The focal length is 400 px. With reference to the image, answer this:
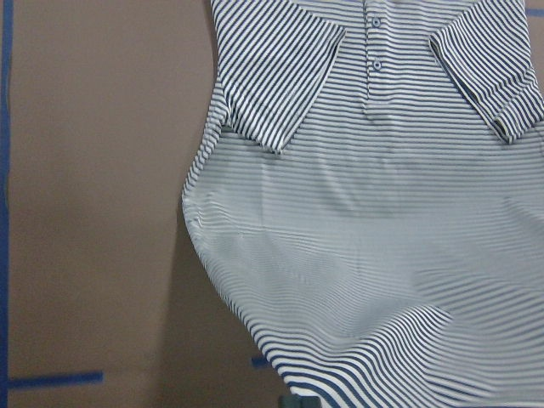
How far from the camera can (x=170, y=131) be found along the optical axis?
422 millimetres

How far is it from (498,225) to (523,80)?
19.2cm

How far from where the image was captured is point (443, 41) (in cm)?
48.1

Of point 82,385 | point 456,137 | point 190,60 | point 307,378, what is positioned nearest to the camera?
point 307,378

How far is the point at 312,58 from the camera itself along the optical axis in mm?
449

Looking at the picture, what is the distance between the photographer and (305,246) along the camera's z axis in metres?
0.409

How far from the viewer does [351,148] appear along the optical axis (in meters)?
0.451

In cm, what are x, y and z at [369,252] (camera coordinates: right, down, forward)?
(10.5, 5.0, 42.9)

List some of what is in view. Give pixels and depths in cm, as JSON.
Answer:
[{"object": "shirt", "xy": [365, 256], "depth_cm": 42.3}]

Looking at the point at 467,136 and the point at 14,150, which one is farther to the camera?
the point at 467,136

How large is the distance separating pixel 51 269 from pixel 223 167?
7.89 inches

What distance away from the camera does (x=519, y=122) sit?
490mm

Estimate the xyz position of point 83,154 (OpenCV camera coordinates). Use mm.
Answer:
(-194, -53, 406)

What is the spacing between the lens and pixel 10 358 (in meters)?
0.378

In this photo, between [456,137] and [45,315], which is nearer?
[45,315]

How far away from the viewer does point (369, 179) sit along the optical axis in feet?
1.483

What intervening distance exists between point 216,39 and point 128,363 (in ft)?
1.164

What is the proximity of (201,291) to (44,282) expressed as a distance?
0.505 ft
